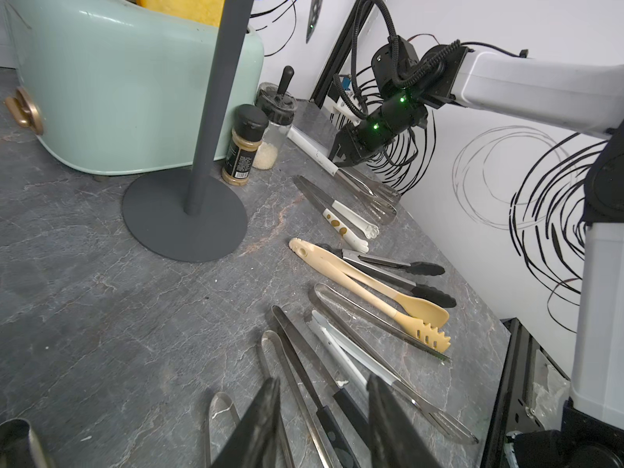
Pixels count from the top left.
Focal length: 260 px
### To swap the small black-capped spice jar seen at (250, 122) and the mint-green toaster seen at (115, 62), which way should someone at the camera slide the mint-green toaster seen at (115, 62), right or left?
right

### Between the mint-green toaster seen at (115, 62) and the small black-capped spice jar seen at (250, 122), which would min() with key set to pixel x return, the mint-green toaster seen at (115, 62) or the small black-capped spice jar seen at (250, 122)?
the mint-green toaster

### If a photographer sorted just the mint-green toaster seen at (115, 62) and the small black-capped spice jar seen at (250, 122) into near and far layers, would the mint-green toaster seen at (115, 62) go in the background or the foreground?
the foreground

